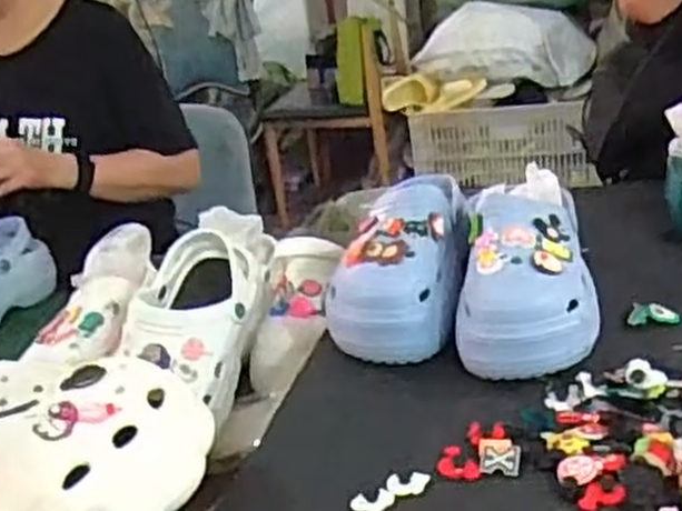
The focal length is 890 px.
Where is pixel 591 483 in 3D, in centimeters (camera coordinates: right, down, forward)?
(16.3, 14.9, 57.5)

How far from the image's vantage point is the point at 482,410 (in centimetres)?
67.5

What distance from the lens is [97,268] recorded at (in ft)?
3.163

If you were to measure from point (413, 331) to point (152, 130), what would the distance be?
77.1cm

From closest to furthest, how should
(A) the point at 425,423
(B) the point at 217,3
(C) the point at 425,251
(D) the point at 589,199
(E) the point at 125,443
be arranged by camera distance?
(E) the point at 125,443 < (A) the point at 425,423 < (C) the point at 425,251 < (D) the point at 589,199 < (B) the point at 217,3

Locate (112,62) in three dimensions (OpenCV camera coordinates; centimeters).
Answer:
(-33.1, -28.1, 131.5)

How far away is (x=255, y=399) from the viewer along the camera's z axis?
0.886 m

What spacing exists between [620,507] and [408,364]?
0.234 metres

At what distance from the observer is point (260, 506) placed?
59.9 centimetres

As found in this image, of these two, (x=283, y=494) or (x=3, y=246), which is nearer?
(x=283, y=494)

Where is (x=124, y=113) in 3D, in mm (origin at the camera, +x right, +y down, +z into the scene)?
(-321, -210, 1339)

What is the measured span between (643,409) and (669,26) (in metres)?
0.499

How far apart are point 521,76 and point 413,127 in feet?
1.258

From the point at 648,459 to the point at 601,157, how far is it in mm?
558

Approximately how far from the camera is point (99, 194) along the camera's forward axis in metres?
1.301

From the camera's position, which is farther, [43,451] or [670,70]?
[670,70]

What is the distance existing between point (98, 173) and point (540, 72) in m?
1.724

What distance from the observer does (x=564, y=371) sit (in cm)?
69.2

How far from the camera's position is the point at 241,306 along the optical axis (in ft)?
2.851

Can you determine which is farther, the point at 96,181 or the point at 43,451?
the point at 96,181

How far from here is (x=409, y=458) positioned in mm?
632

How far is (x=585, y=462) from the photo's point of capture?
0.588m

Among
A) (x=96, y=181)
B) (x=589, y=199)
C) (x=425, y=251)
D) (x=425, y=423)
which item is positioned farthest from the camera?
(x=96, y=181)
